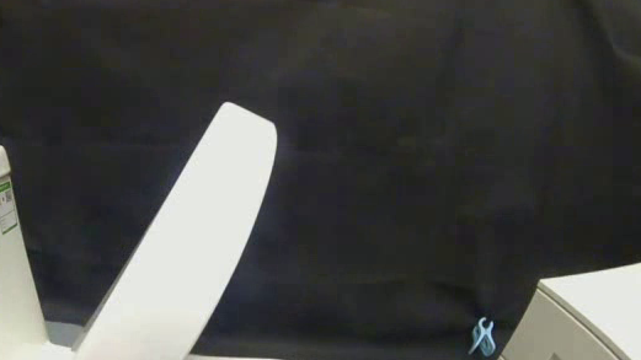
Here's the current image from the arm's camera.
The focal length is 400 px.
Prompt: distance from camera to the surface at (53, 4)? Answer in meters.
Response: 0.81

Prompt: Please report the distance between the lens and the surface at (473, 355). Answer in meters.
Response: 1.32

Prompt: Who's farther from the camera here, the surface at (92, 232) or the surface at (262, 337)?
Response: surface at (262, 337)

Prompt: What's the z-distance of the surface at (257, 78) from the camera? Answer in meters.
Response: 0.98

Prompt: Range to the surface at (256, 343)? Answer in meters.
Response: 1.27

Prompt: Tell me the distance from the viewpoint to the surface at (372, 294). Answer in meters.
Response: 1.26

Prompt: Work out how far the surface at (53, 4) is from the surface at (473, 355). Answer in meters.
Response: 1.96

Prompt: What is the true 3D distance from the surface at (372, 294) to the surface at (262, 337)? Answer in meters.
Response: 0.41

